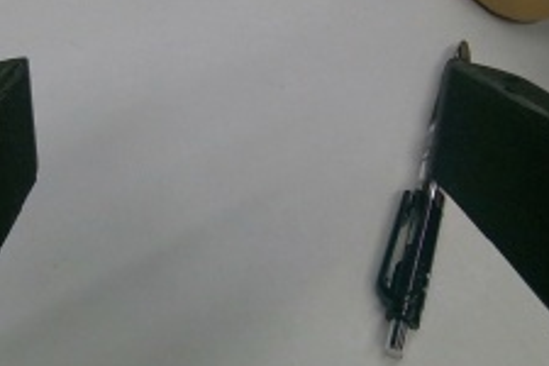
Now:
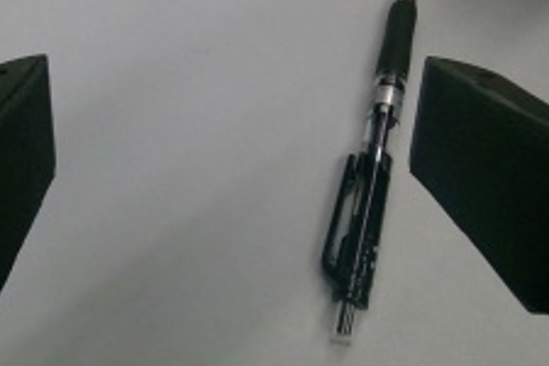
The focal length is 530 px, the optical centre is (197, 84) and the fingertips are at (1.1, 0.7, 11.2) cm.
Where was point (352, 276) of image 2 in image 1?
[406, 298]
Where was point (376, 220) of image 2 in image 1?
[429, 250]
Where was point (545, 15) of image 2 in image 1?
out of view
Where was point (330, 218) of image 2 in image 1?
[386, 245]
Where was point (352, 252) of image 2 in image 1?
[406, 276]
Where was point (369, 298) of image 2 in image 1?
[420, 319]
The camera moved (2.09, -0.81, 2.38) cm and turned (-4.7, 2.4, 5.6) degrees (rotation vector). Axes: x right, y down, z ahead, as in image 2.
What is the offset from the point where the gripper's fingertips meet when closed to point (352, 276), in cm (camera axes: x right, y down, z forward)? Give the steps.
Same point in image 1: (406, 298)
Lens distortion: small
Corrected for the turn = (406, 298) rotated by (4.7, -2.4, -5.6) degrees = (392, 227)
Shift in y = 227 - 276 = -49 px
Pixels from centre = 227 - 84 = 143 px
Depth = (focal length × move down - pixels from centre × move ahead) / shift = (530 × (-0.81) - 143 × 2.38) / (-49) = (-429.3 - 340.34) / (-49) = -769.64 / (-49) = 15.7 cm
Right of the camera = (x - centre x) × depth / focal length = (352 - 197) × 15.7 / 530 = 4.6 cm
Down from the camera = (y - centre y) × depth / focal length = (276 - 84) × 15.7 / 530 = 5.7 cm
Offset = (right, down, depth) - fingertips = (4.6, 5.7, 15.7) - (1.1, 0.7, 11.2) = (3.5, 5.0, 4.5) cm
Is that point where the fingertips would close? no
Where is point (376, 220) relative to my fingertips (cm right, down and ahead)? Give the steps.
Same point in image 1: (429, 250)
Lens distortion: small
Corrected for the turn = (429, 250) rotated by (4.7, -2.4, -5.6) degrees = (411, 180)
Shift in y = 180 - 220 = -40 px
Pixels from centre = 180 - 84 = 96 px
Depth = (focal length × move down - pixels from centre × move ahead) / shift = (530 × (-0.81) - 96 × 2.38) / (-40) = (-429.3 - 228.48) / (-40) = -657.78 / (-40) = 16.4 cm
Right of the camera = (x - centre x) × depth / focal length = (376 - 197) × 16.4 / 530 = 5.5 cm
Down from the camera = (y - centre y) × depth / focal length = (220 - 84) × 16.4 / 530 = 4.2 cm
Offset = (right, down, depth) - fingertips = (5.5, 4.2, 16.4) - (1.1, 0.7, 11.2) = (4.4, 3.5, 5.2) cm
Is that point where the fingertips would close? no
